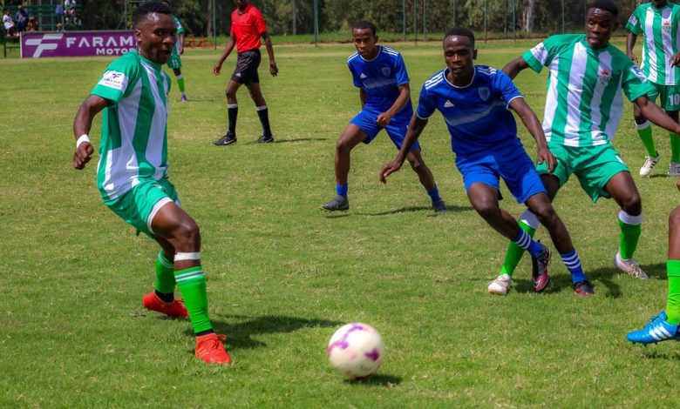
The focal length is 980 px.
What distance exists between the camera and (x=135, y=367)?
5.62 m

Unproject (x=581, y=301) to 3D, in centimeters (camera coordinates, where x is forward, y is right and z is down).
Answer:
(698, 171, 69)

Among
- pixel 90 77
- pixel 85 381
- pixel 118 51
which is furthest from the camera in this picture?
pixel 118 51

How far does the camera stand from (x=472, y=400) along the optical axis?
16.6 ft

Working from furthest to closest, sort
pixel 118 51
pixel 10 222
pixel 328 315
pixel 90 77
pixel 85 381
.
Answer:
1. pixel 118 51
2. pixel 90 77
3. pixel 10 222
4. pixel 328 315
5. pixel 85 381

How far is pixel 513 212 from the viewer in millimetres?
10391

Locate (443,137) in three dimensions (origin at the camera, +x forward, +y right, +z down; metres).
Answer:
(15.88, 1.67, -1.08)

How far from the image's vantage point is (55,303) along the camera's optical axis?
7094 millimetres

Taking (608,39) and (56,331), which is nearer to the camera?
(56,331)

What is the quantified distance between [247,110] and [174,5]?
3933 centimetres

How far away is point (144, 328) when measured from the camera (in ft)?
21.1

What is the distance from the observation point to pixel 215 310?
6.91 meters

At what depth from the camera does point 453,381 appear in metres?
5.34

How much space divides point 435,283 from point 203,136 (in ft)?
31.3

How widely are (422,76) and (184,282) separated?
69.6ft

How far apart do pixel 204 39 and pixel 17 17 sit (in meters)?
10.5

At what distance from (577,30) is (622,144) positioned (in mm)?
34095

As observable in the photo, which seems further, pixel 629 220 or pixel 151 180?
pixel 629 220

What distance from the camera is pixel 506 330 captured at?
6.29 metres

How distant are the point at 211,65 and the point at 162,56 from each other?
88.3 ft

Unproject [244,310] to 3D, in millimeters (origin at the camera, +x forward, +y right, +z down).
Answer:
(6898, -669, 742)

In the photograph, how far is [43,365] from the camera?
5695 millimetres

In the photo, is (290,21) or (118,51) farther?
(290,21)
